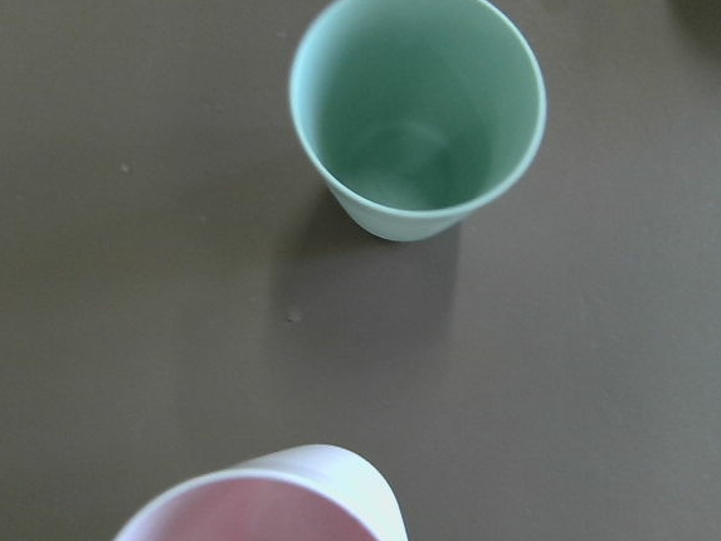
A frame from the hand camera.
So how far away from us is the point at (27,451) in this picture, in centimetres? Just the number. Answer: 24.5
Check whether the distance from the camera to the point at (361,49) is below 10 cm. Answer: no
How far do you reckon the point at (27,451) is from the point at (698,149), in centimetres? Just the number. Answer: 32.2
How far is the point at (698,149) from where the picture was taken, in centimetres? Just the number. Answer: 26.2
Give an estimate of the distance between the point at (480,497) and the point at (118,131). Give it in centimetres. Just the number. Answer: 22.6
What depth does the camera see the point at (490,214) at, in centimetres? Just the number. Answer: 25.8
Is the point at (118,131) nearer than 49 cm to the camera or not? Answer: yes
